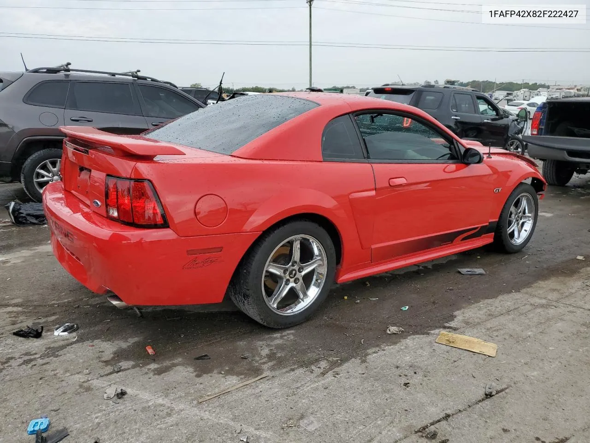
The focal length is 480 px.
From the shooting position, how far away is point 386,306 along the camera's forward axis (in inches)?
144

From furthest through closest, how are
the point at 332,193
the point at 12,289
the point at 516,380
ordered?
the point at 12,289 > the point at 332,193 > the point at 516,380

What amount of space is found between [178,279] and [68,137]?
1478 millimetres

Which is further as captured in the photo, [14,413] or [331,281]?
[331,281]

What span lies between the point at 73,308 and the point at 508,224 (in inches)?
159

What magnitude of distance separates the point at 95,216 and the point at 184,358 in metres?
0.98

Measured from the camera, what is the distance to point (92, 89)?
22.6 feet

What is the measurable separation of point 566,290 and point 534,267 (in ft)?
1.91

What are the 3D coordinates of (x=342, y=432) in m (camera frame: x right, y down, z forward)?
(0.22, 0.98, 2.24)

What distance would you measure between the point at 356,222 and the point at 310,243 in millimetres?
375

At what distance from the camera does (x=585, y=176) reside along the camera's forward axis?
34.3 ft

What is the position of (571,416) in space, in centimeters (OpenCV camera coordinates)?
(137, 96, 239)

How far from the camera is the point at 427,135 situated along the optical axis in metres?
4.02

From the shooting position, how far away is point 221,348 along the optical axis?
2.96 m

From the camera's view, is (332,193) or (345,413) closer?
(345,413)

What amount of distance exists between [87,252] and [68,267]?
0.43 m

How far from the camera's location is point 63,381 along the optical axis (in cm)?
257

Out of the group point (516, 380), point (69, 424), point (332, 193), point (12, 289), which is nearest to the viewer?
point (69, 424)

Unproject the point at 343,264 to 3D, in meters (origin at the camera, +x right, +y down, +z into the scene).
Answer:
(0.34, 0.30, 3.42)

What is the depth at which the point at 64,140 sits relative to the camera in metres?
3.40

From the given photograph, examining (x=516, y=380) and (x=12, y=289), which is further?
(x=12, y=289)

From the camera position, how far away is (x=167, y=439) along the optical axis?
2.16 meters

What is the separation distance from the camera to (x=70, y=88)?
672 cm
